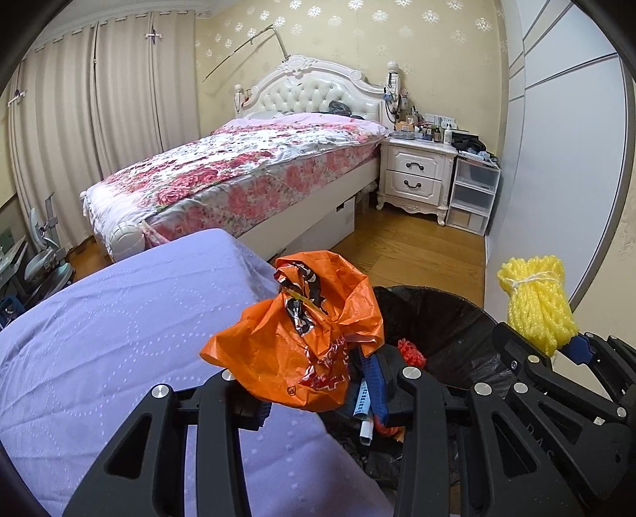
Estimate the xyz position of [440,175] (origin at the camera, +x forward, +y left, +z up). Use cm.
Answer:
(142.3, -80.3, 61.7)

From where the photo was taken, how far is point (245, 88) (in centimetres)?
221.6

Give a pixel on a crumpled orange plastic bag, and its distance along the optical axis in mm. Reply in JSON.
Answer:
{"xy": [302, 338], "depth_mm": 83}

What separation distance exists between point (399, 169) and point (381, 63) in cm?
102.1

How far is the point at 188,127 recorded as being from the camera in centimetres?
240.4

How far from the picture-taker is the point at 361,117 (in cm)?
172.2

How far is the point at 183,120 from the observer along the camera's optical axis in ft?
7.507

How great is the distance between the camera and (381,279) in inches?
47.34

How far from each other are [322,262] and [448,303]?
28.8 centimetres

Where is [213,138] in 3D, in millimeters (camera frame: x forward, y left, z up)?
(1715, 919, 1091)

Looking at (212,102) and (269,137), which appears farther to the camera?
(212,102)

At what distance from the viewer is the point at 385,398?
0.069m

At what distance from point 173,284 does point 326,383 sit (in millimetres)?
253

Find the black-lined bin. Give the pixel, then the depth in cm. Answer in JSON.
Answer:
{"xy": [449, 326], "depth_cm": 33.0}

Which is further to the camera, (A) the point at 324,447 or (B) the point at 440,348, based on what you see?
(B) the point at 440,348

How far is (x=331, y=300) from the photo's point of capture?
0.106 metres

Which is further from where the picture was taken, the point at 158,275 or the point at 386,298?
the point at 386,298

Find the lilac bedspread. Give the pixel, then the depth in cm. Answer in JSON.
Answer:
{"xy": [119, 318], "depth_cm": 20.8}

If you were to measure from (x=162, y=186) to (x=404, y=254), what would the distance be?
4.070 ft

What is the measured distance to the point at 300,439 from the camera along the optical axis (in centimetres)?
12.6
